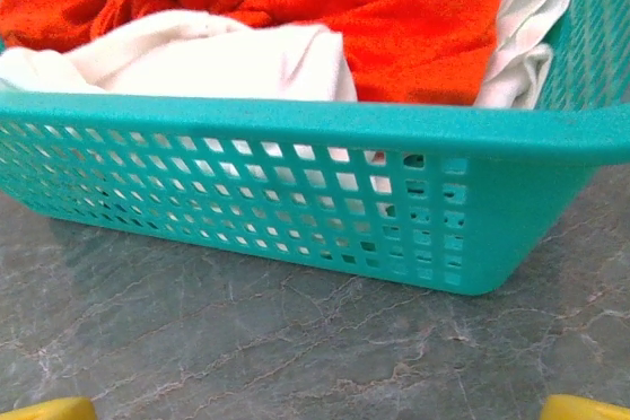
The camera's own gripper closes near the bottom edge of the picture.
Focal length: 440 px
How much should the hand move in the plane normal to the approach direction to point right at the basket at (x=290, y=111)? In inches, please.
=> 0.3 in to the left, 2.2 in up
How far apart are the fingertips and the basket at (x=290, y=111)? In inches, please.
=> About 2.8 in
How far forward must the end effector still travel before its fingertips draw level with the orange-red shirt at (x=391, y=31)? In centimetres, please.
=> About 21.7 cm
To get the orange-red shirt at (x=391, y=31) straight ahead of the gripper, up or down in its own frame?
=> Up
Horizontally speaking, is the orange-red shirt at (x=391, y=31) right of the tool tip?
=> Yes
